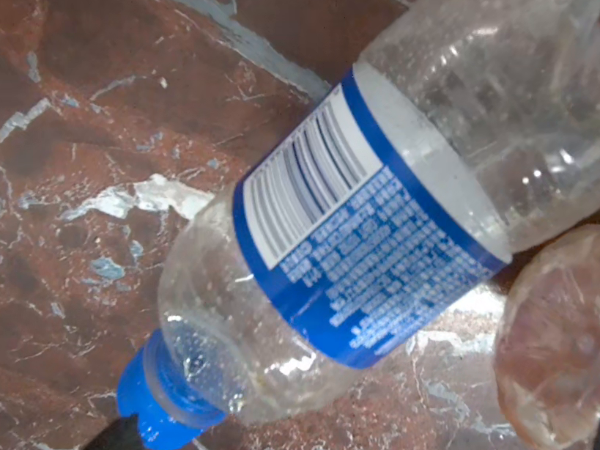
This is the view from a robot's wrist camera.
If someone said the blue-labelled bottle @ (494,117) is nearer the camera than the blue cap @ (176,419), would they be wrong or right?
Right.

Looking at a transparency of this image from its reverse side, is the blue-labelled bottle @ (494,117) to the left or right?
Left.

Sorting items by how far they are from the camera, closest first, does the blue cap @ (176,419) come after the blue-labelled bottle @ (494,117)?
Yes.

Would a person facing the camera see the blue-labelled bottle @ (494,117) to the right of the blue cap @ (176,419)?
No.

